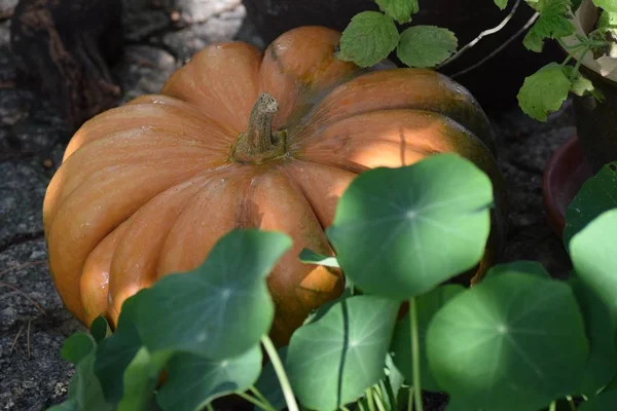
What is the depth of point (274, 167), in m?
1.30
